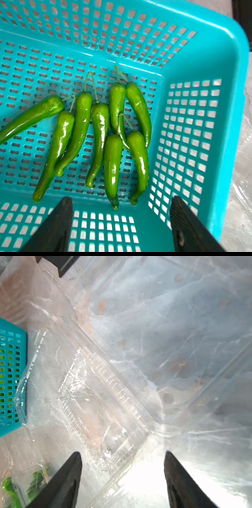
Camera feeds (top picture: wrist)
1. How should I move — left/right, up/down — so the gripper aims at the teal basket at [236, 92]? Measure in cm. Digits only. Positive means left and down.
(-10.7, -3.0)
2. Relative to my fingertips, how far to the side is the small green peppers at [80, 128]? Measure in cm. Digits only. Positive means left.
5.4
3. Robot, how far forward along the tool axis is the teal basket at [236, 92] from your fingertips? Measure in cm. Digits only.
8.6
4. Along the approach axis only, how far from the fingertips to the small green peppers at [80, 128]? Measure in cm. Digits only.
11.8
